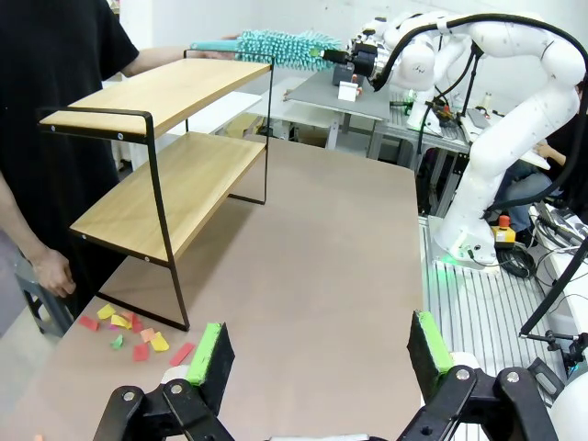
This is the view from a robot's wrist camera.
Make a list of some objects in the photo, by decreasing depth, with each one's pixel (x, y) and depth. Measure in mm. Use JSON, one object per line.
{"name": "gray table", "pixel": [318, 90], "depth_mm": 2061}
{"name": "gray table", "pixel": [453, 140], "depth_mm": 1901}
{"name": "yellow paper piece", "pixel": [107, 310], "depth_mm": 512}
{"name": "yellow paper piece", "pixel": [118, 321], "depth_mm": 493}
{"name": "yellow paper piece", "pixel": [147, 334], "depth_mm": 492}
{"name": "wooden two-tier shelf", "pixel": [155, 213], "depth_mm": 489}
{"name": "red paper piece", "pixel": [84, 321], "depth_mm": 488}
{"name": "red paper piece", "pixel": [187, 347], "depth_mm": 488}
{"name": "yellow paper piece", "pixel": [159, 344], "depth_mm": 482}
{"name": "green paper piece", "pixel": [118, 342], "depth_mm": 468}
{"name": "red paper piece", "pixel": [141, 352], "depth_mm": 465}

